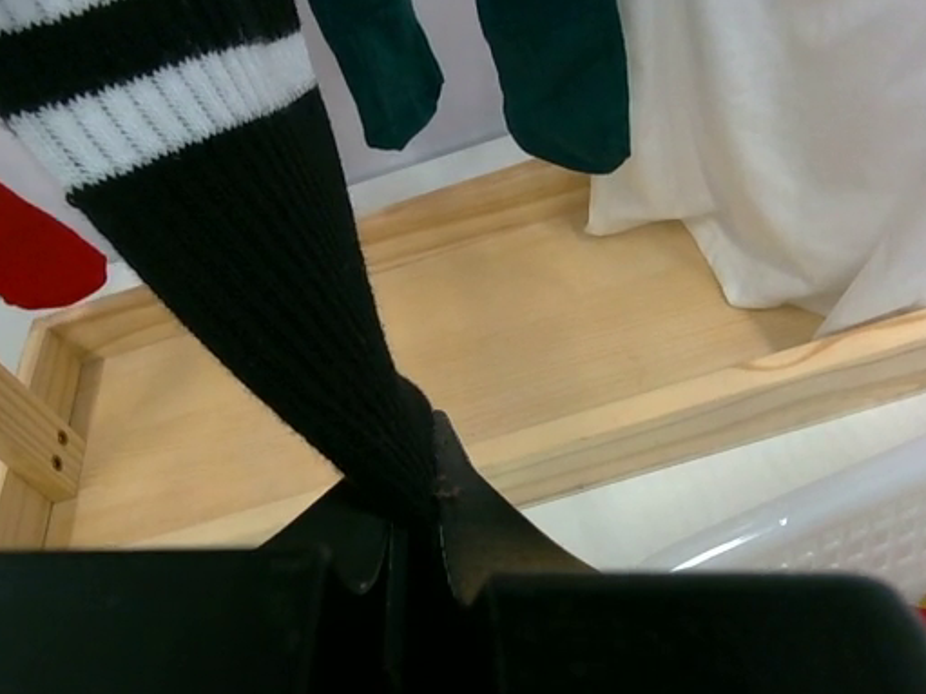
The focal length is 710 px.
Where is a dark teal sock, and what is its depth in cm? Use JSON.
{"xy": [546, 6], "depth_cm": 32.1}
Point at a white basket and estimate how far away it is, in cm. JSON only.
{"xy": [897, 519], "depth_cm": 25.6}
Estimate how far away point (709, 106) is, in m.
0.379
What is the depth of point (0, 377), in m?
0.435
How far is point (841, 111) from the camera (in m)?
0.326
